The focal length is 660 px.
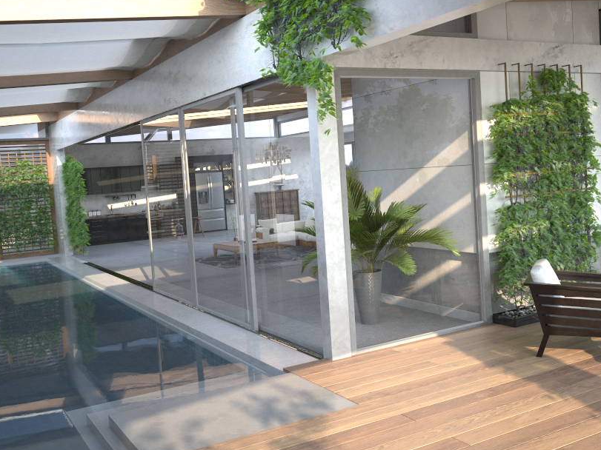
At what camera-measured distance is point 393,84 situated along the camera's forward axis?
6.32m

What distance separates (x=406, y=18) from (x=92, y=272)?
10.2 metres

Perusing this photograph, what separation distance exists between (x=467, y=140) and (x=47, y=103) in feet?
33.1

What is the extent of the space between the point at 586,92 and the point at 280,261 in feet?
13.0

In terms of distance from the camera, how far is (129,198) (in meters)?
20.3

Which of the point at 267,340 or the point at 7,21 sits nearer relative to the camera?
the point at 7,21

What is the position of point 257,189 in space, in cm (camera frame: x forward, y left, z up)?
(719, 47, 39)

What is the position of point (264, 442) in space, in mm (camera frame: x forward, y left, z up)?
(4264, 230, -1406)

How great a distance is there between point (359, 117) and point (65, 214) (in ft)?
41.1

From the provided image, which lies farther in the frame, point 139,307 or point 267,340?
point 139,307

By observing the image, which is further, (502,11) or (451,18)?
(502,11)

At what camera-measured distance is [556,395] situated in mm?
4817

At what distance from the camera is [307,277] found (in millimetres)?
6444

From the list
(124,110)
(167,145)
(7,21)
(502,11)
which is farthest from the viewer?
(124,110)

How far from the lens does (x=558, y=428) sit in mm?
4235

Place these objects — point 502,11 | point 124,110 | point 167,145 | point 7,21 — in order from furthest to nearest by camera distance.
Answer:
point 124,110 > point 167,145 > point 502,11 > point 7,21

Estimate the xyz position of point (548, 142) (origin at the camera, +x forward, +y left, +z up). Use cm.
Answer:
(719, -269, 90)

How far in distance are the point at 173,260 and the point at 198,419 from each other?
16.5ft

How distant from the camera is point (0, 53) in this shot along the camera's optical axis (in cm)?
805

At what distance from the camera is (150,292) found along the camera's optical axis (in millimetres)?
10424

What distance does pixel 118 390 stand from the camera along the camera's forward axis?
5791 millimetres

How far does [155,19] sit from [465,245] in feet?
12.8

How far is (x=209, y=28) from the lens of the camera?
7.70 meters
